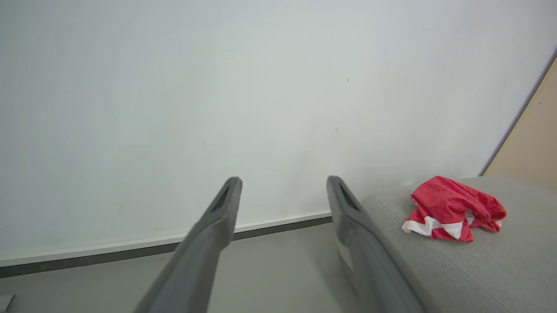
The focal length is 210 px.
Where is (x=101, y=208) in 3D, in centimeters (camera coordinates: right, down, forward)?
(-44.3, 10.6, 51.4)

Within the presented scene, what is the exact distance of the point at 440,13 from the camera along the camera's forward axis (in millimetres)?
616

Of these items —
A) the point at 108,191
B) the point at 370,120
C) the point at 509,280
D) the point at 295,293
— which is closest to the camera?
the point at 509,280

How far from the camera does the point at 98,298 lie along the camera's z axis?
0.506 meters

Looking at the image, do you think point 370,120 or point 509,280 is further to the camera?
point 370,120

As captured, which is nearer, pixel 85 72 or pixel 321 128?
pixel 85 72

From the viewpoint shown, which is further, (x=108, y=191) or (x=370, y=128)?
(x=370, y=128)

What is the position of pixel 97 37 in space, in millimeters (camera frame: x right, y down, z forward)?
(-328, -235, 362)

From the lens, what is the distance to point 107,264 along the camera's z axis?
582 millimetres

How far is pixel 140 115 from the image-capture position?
0.453 metres

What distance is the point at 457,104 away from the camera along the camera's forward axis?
2.881 ft

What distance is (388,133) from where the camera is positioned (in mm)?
809

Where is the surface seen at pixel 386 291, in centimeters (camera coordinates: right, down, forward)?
(2.7, 3.2, 5.2)

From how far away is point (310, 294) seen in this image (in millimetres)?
635

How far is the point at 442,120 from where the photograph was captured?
895 millimetres

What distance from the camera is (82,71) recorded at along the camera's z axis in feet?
1.235

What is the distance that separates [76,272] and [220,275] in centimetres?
38.5

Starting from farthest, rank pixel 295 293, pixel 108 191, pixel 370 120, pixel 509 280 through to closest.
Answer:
pixel 370 120 → pixel 295 293 → pixel 108 191 → pixel 509 280

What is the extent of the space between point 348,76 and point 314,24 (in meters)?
0.179

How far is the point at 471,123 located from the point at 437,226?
887 mm

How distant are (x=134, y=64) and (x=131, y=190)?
299 millimetres

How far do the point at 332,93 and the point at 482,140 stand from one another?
1084 millimetres

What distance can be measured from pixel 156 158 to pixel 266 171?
11.98 inches
